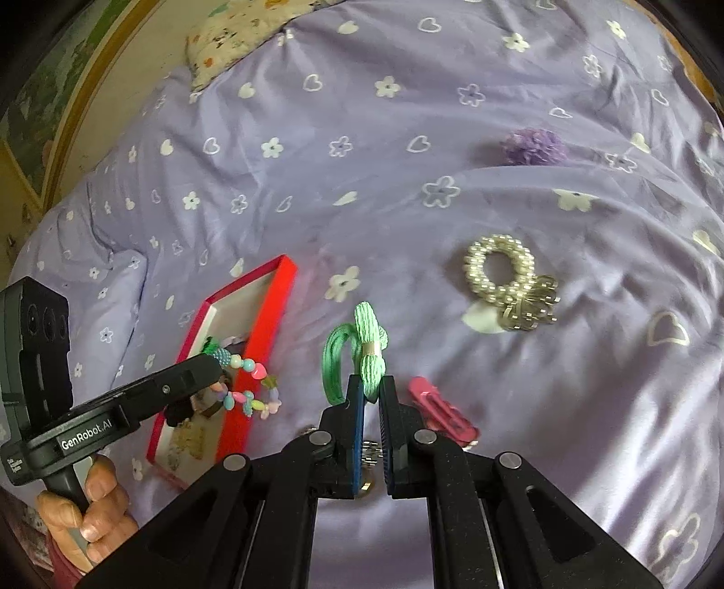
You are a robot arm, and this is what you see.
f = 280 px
how far away is the spot at <286, 471> from the camera in this shot
(Unit: inches)
Answer:
~2.5 inches
how far away is the spot at <509, 417> from the spot at <286, 471>
(Unit: inches)
Answer:
~5.0 inches
Need to know if the spot at <241, 220> is further from the camera than the spot at <223, 496>. Return a boolean.
Answer:
True
How far is the spot at <566, 337> from me, looking through this camera in inches?
Answer:
~5.6 inches
What distance is the spot at <509, 417> from the camera at in inches?
Answer:
~5.3 inches
